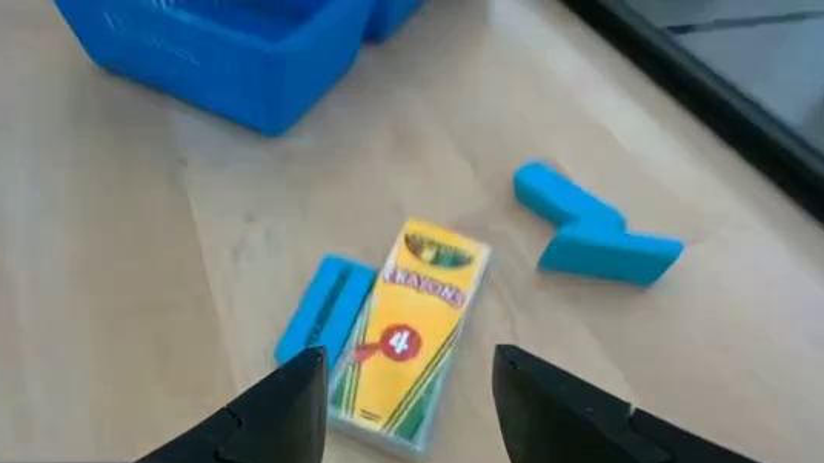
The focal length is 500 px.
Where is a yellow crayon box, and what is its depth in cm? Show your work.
Pixel: (392, 368)
Endpoints: (357, 320), (453, 351)
Apparent size = sqrt((453 - 357)**2 + (351 - 320)**2) = 101 px
True size ~ 3.6 cm
Distance = focal length * true size / apparent size = 500 * 3.6 / 101 = 17.8 cm
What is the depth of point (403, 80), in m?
0.30
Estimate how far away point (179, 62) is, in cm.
24.0
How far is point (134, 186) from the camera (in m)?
0.23
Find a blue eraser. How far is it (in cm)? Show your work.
Pixel: (340, 285)
Endpoints: (300, 304), (351, 328)
Apparent size = sqrt((351 - 300)**2 + (328 - 304)**2) = 56 px
True size ~ 2.2 cm
Distance = focal length * true size / apparent size = 500 * 2.2 / 56 = 19.6 cm
